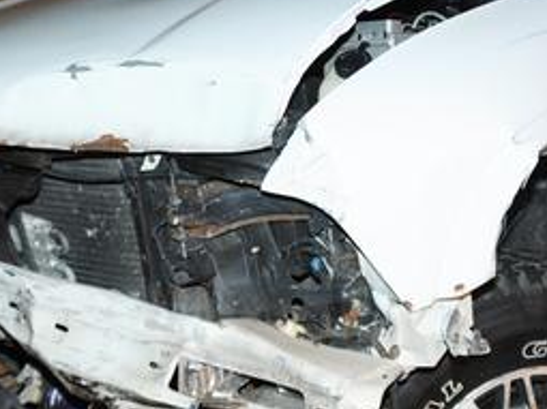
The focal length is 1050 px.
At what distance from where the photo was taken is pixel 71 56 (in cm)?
230

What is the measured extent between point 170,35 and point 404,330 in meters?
0.86

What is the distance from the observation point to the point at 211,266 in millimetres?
2107

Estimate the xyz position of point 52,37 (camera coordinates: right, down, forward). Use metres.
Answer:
(-0.53, -0.40, 2.49)

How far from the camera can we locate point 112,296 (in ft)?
6.70

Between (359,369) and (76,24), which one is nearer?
(359,369)

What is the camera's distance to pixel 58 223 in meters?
2.29

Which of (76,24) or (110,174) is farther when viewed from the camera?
(76,24)

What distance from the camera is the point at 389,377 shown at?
1.91m

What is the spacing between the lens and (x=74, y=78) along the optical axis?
7.19ft

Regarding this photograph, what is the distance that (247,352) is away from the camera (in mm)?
1952

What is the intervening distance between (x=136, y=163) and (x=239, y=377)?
1.57 ft

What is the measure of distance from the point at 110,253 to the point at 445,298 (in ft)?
2.35

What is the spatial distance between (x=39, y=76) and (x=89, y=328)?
22.8 inches

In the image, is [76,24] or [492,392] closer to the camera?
[492,392]

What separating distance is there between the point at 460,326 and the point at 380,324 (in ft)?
0.49

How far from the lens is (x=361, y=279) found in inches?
81.0

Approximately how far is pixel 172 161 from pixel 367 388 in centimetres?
61

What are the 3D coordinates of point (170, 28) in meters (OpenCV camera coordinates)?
(-0.23, -0.40, 2.37)

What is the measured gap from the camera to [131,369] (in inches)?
78.6

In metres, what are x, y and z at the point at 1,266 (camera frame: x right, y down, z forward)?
(-0.56, 0.13, 2.18)
